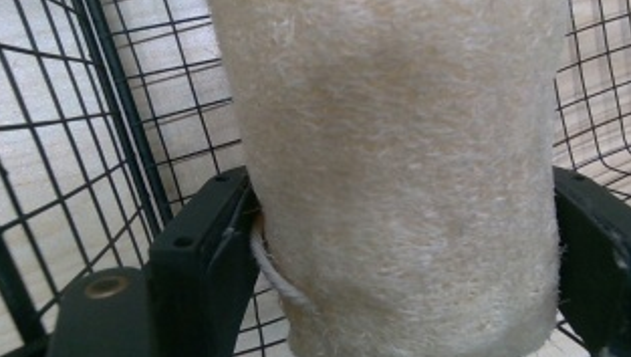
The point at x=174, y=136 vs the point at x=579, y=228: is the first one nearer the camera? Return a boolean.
False

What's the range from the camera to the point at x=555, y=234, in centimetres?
7

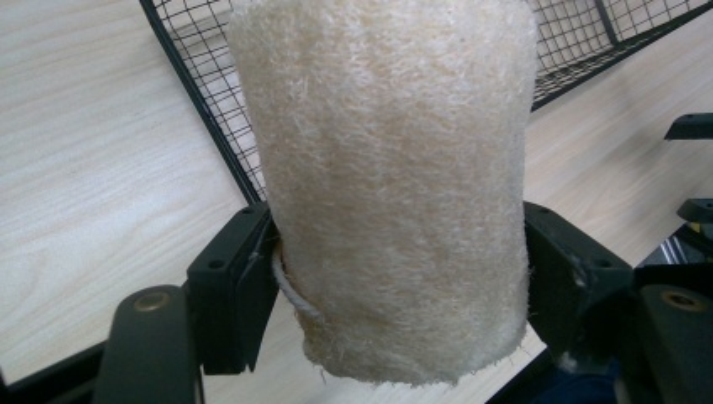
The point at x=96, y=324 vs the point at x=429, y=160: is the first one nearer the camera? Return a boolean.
False

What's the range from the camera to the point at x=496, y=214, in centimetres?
7

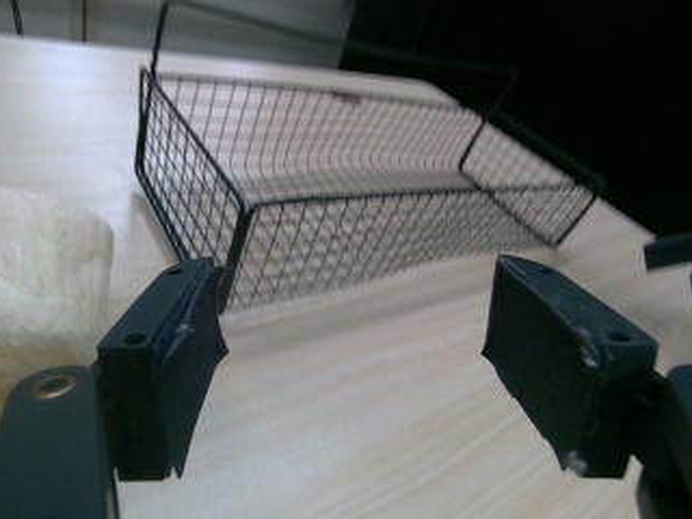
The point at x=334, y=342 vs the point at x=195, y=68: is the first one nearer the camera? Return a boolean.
True

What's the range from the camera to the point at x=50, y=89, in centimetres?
37

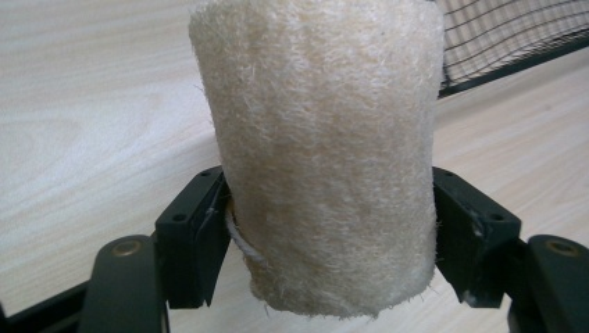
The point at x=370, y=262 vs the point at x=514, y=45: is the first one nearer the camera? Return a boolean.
True

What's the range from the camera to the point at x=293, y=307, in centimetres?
7

